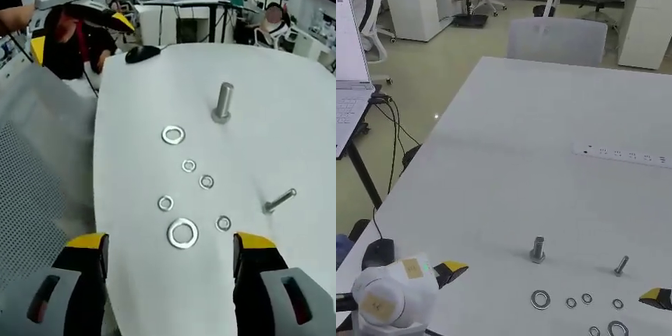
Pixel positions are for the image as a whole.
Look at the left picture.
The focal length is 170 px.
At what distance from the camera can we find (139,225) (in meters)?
0.18

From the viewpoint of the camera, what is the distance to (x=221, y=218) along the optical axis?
0.18 m

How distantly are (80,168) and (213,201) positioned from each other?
0.20m

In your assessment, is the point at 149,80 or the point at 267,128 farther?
the point at 149,80

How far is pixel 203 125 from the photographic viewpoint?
25.0 centimetres

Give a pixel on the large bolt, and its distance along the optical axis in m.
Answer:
(223, 102), 0.223 m

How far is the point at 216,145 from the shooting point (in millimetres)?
231

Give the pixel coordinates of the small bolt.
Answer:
(280, 199)

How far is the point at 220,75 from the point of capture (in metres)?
0.33

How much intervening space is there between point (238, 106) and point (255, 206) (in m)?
0.18

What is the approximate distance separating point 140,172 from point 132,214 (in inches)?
2.19

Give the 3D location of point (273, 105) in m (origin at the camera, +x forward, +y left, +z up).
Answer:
(0.277, -0.220, 0.127)

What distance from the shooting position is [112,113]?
0.910ft

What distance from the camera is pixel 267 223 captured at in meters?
0.17

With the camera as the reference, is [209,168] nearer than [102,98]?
Yes

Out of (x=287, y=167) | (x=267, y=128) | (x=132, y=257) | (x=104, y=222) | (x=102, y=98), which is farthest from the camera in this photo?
(x=102, y=98)

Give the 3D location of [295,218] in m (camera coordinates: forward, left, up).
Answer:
(0.170, -0.175, -0.069)

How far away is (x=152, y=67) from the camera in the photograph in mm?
358

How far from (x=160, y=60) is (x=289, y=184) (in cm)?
41.2
